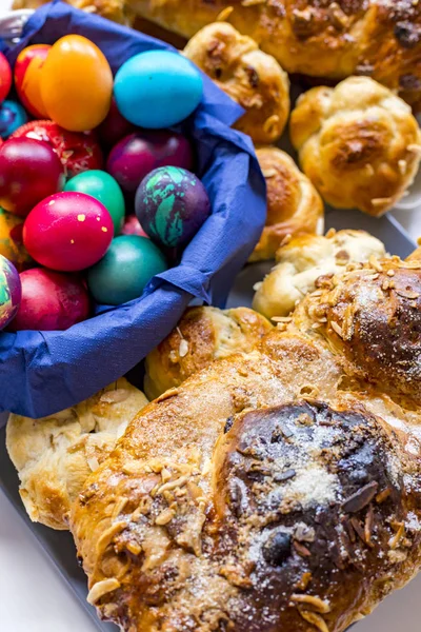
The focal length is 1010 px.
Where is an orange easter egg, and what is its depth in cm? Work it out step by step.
Position in the image: (76, 83)
Edge pixels: (72, 35), (80, 131)
Span in the image = √((80 - 72)² + (131 - 35)²) = 96 px
Actual span ≈ 5.9 cm
Distance from the camera = focal length × actual span / span in the image = 1010 × 5.9 / 96 = 62.1 cm
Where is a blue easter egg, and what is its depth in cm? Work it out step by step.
Position in the image: (157, 89)
Edge pixels: (115, 95), (202, 82)
Span in the image = √((202 - 115)² + (95 - 82)²) = 88 px
Actual span ≈ 5.4 cm
Distance from the camera = focal length × actual span / span in the image = 1010 × 5.4 / 88 = 62.0 cm
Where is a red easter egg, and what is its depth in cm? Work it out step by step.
Position in the image: (66, 145)
Edge pixels: (22, 125), (102, 163)
Span in the image = √((102 - 22)² + (163 - 125)²) = 89 px
Actual span ≈ 5.6 cm
Distance from the camera = focal length × actual span / span in the image = 1010 × 5.6 / 89 = 63.6 cm
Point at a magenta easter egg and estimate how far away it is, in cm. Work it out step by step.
Position in the image: (68, 232)
Edge pixels: (23, 240), (112, 223)
Span in the image = √((112 - 23)² + (240 - 223)²) = 91 px
Actual span ≈ 5.2 cm
Distance from the camera = focal length × actual span / span in the image = 1010 × 5.2 / 91 = 57.7 cm
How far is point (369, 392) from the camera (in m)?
0.560
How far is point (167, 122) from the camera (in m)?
0.639
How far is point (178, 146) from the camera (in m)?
0.640
